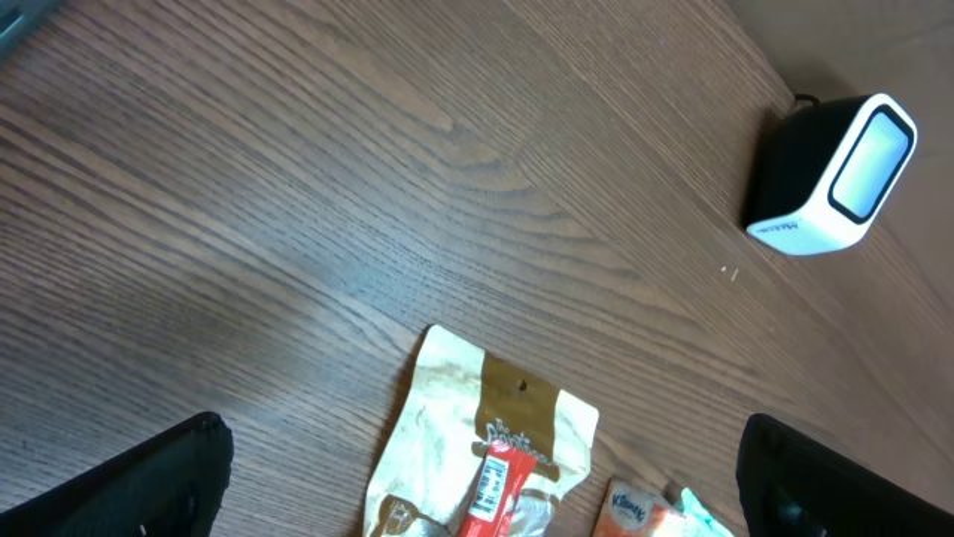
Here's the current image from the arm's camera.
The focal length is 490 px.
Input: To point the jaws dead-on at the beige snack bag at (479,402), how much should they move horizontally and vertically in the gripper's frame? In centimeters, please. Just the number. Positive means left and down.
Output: [-0.1, 12.4]
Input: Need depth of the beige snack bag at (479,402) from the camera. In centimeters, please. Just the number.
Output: 28.5
